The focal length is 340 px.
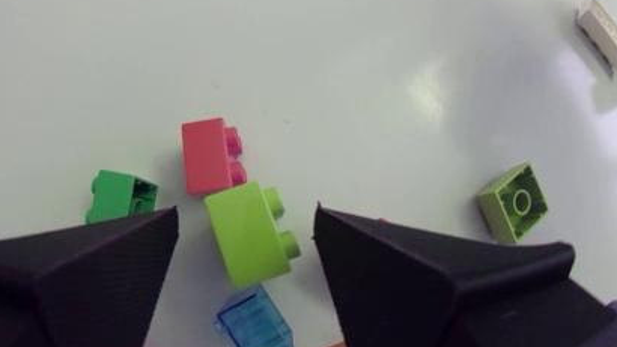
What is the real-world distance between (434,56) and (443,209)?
0.293 ft

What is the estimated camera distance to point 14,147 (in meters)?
0.16

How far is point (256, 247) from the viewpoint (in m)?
0.10

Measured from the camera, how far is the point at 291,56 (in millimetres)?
182

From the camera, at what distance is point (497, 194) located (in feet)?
0.51

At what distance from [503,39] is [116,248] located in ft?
0.81

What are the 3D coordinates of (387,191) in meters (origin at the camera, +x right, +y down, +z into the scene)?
(0.041, 0.010, 0.174)

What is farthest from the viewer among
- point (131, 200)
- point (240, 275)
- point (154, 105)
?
point (154, 105)

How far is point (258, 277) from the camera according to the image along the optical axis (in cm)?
10.2

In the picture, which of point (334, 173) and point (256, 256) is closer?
point (256, 256)

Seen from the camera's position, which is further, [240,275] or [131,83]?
[131,83]

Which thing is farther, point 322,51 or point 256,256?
point 322,51

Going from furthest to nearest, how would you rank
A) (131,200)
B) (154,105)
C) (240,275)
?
(154,105) → (131,200) → (240,275)

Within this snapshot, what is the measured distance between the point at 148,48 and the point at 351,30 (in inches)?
4.80

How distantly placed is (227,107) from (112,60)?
3.22 inches

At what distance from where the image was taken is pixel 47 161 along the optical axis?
0.16 m

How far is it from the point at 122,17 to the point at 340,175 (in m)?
0.17

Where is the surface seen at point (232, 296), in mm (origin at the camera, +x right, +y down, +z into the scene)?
(-35, 62, 159)

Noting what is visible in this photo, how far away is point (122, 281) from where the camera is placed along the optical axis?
0.07 m

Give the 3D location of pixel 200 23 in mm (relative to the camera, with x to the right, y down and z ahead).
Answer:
(-62, -89, 181)

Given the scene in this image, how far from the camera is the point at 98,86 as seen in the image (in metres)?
0.17

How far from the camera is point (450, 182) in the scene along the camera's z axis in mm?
177

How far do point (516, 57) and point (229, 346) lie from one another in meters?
0.25
